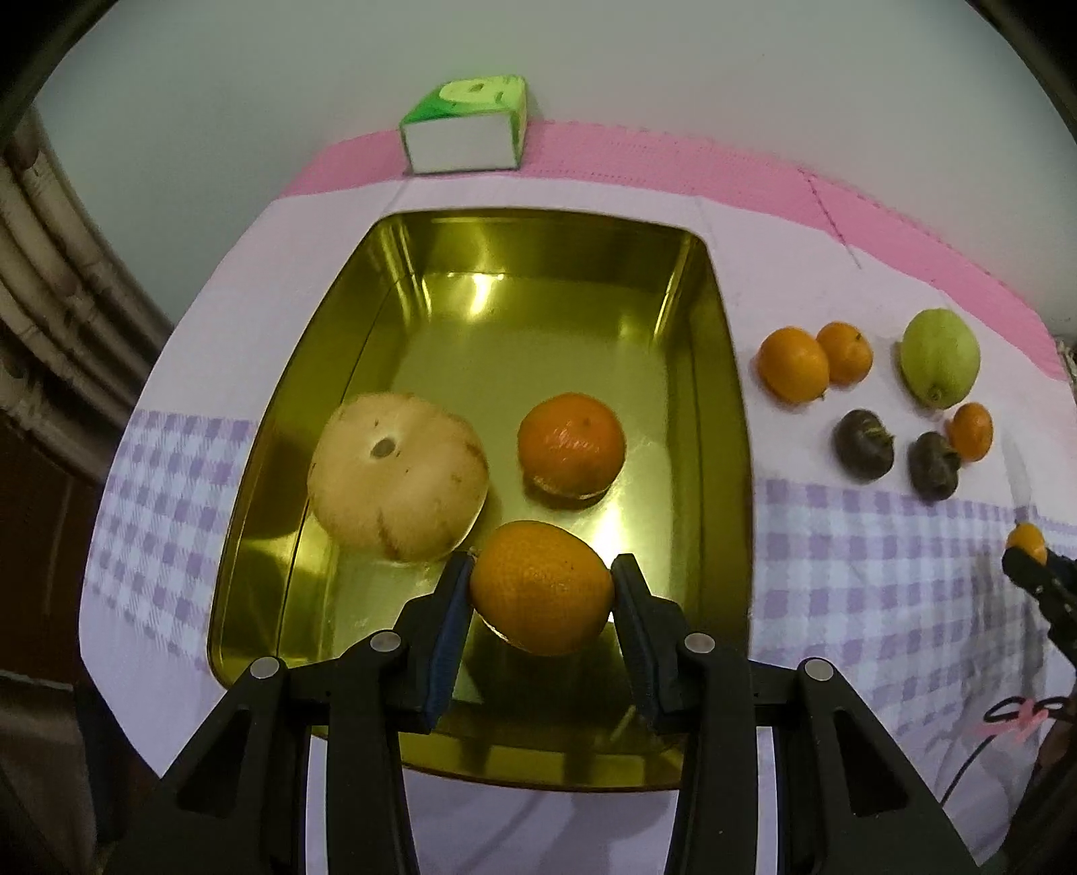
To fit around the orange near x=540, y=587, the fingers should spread 37 mm.
